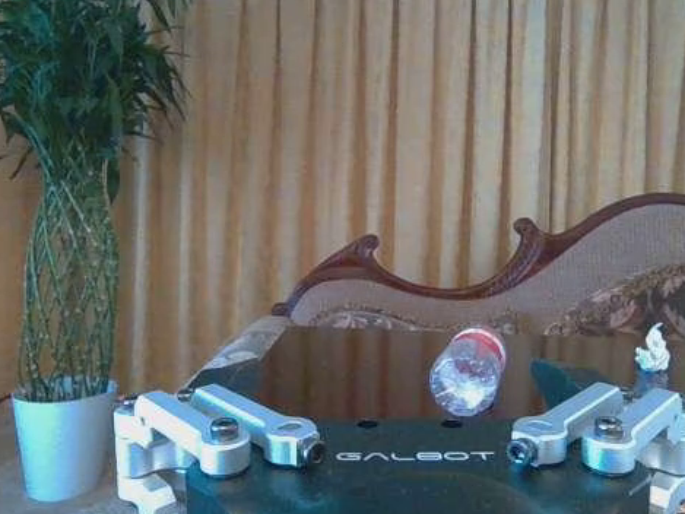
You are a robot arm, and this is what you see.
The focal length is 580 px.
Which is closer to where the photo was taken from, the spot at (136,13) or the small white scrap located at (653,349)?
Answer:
The small white scrap located at (653,349)
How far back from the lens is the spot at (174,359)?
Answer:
2.66 m
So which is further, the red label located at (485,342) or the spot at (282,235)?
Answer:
The spot at (282,235)
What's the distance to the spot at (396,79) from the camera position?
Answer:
2.52 m
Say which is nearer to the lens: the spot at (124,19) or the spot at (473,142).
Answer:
The spot at (124,19)
